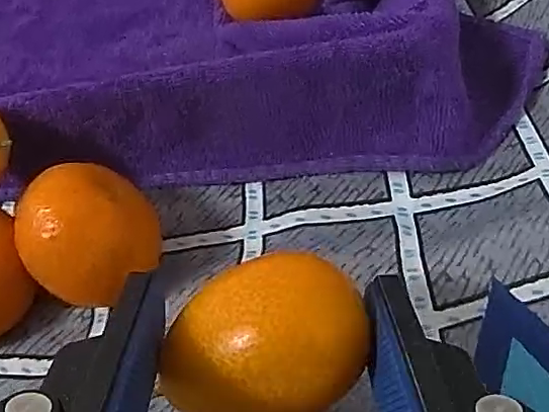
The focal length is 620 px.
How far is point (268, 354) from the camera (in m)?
0.10
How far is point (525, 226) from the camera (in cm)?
14.9
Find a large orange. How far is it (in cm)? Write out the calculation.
Pixel: (86, 228)
Edge pixels: (33, 276), (135, 187)
Apparent size = √((135 - 33)² + (276 - 187)²) = 135 px
Actual size ≈ 3.5 cm
Depth = focal length · actual size / apparent size = 620 · 3.5 / 135 = 16.1 cm
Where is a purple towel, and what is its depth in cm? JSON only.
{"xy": [69, 8], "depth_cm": 28.4}
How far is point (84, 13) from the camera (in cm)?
27.7
